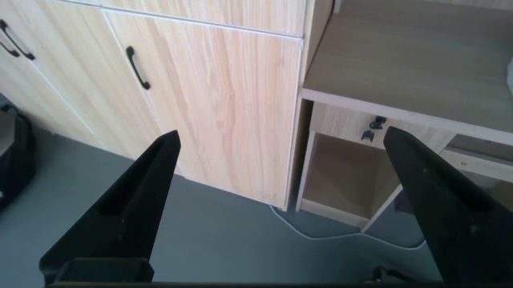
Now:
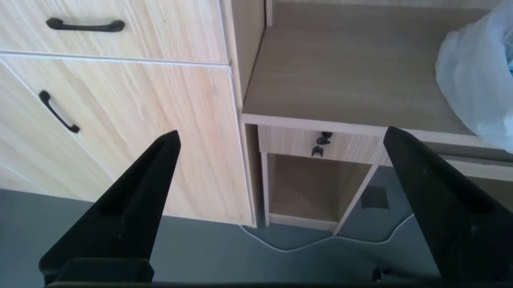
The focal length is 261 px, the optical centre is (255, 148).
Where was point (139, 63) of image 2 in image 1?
[219, 28]
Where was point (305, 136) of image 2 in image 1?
[359, 119]
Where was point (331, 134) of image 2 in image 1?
[385, 120]
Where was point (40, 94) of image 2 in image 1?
[127, 50]
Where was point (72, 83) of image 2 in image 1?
[156, 42]
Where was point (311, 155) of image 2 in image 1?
[360, 139]
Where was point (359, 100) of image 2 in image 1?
[419, 91]
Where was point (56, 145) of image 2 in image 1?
[125, 100]
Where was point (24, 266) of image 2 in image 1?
[78, 206]
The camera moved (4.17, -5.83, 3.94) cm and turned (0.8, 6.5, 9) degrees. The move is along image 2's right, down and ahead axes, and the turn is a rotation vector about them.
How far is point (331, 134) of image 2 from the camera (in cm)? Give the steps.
In image 1: (385, 120)
Lens distortion: small
With the camera's turn undone = (385, 120) rotated by (-0.8, -6.5, -9) degrees = (344, 108)
Shift in y = 108 − 134 = -26 px
Pixels from centre = 108 − 148 = -40 px
Depth = (focal length × move down − pixels from centre × move ahead) / shift = (261 × (-5.83) − (-40) × 3.94) / (-26) = (-1521.63 − (-157.6)) / (-26) = -1364.03 / (-26) = 52.5 cm
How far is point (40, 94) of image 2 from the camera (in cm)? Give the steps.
In image 1: (127, 50)
Lens distortion: small
With the camera's turn undone = (127, 50) rotated by (-0.8, -6.5, -9) degrees = (74, 72)
Shift in x = 74 − 40 = 34 px
Pixels from centre = 74 − 255 = -181 px
Depth = (focal length × move right − pixels from centre × move ahead) / shift = (261 × 4.17 − (-181) × 3.94) / 34 = (1088.37 − (-713.14)) / 34 = 1801.51 / 34 = 53.0 cm
